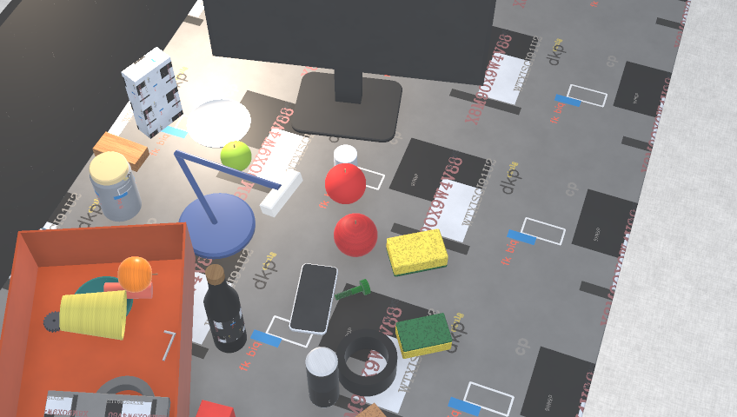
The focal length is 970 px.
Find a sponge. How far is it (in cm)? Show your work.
Position in the image: (416, 252)
Endpoints: (390, 257), (444, 247)
Span in the image = √((444 − 390)² + (257 − 247)²) = 55 px
True span ≈ 10.5 cm
Depth = focal length × true span ÷ span in the image = 970 × 10.5 ÷ 55 = 185.2 cm
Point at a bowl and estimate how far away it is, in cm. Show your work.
Position in the image: (218, 122)
Endpoints: (187, 123), (249, 123)
Span in the image = 249 − 187 = 62 px
True span ≈ 12.9 cm
Depth = focal length × true span ÷ span in the image = 970 × 12.9 ÷ 62 = 201.8 cm
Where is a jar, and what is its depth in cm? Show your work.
Position in the image: (115, 186)
Endpoints: (95, 193), (133, 179)
Span in the image = √((133 − 95)² + (193 − 179)²) = 40 px
True span ≈ 7.5 cm
Depth = focal length × true span ÷ span in the image = 970 × 7.5 ÷ 40 = 181.9 cm
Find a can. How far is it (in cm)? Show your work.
Position in the image: (322, 376)
Endpoints: (307, 378), (338, 376)
Span in the image = √((338 − 307)² + (378 − 376)²) = 31 px
True span ≈ 5.1 cm
Depth = focal length × true span ÷ span in the image = 970 × 5.1 ÷ 31 = 159.6 cm
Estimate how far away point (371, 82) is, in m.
2.104
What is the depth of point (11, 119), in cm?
203.1
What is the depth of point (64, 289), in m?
1.813
